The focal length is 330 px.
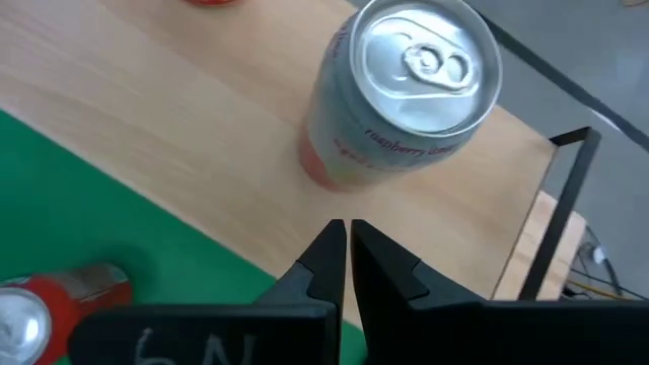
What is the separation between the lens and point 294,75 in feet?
0.753

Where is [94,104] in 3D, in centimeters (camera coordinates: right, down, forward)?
(-14.2, -4.7, 20.4)

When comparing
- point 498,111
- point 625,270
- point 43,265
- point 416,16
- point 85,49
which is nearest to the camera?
point 416,16

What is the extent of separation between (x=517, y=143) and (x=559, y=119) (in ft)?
5.108

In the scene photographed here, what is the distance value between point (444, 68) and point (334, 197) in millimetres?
128

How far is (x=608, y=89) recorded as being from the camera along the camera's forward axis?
1.562 m

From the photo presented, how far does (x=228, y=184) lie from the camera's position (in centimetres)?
21.2

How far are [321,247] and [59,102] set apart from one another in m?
0.211

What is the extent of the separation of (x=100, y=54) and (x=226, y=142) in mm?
97

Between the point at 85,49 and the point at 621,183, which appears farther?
the point at 621,183

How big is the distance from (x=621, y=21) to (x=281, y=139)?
2209mm

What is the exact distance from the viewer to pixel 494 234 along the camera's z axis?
0.792ft

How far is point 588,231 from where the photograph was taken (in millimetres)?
1428

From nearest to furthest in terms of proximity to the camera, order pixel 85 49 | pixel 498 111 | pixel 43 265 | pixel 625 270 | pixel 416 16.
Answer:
1. pixel 416 16
2. pixel 85 49
3. pixel 498 111
4. pixel 43 265
5. pixel 625 270

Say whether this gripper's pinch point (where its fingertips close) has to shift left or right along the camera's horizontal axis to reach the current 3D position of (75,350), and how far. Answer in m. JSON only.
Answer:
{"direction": "left", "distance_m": 0.036}

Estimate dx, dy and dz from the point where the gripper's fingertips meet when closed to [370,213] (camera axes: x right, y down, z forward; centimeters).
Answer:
(2.2, 0.4, 11.7)

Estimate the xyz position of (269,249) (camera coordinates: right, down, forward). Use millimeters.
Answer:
(-34, 45, 212)

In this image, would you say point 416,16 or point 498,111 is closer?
point 416,16

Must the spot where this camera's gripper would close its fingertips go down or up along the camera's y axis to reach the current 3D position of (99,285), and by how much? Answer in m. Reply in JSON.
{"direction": "down", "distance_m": 0.067}

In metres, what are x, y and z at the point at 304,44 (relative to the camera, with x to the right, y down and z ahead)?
(-0.012, -0.096, 0.234)

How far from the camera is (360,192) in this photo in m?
0.227

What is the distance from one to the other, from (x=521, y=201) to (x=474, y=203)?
4.1 cm

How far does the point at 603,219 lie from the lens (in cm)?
145.8

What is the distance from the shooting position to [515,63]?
1.484 meters

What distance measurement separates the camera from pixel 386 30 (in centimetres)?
11.2

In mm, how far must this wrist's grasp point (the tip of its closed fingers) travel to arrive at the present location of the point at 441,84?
58
